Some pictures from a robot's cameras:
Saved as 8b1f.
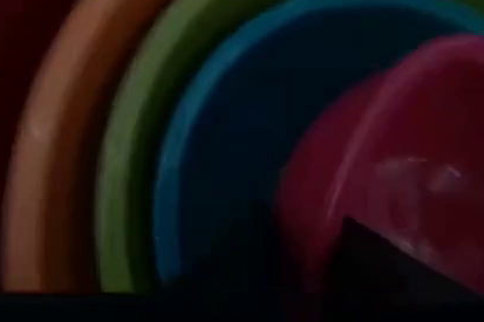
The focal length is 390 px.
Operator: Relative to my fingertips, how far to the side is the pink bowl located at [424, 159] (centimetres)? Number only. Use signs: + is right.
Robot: 4.9
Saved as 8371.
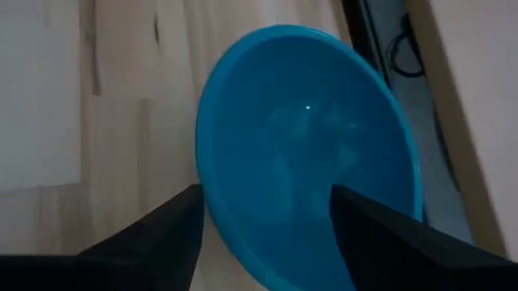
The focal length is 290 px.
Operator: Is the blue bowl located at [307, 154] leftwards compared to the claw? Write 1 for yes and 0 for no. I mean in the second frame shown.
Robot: 0
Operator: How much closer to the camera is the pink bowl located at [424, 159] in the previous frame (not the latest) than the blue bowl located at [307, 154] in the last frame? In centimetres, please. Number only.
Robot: 7.6
